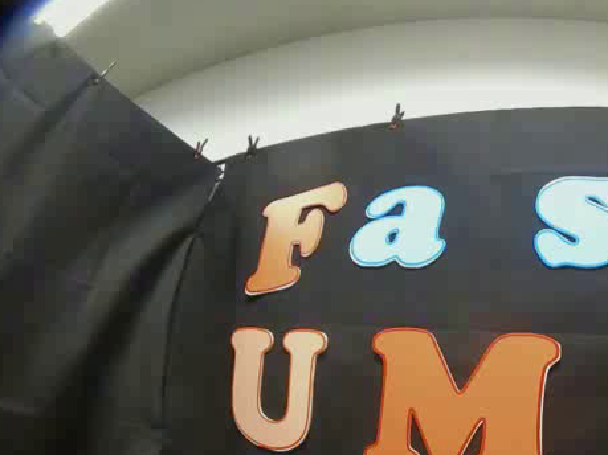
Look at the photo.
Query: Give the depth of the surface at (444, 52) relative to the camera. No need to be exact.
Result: 1.5 m.
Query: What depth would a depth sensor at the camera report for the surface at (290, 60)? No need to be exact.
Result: 2.0 m.
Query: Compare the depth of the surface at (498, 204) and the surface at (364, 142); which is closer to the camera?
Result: The surface at (498, 204).
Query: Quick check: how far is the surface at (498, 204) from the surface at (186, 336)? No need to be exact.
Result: 0.9 m.
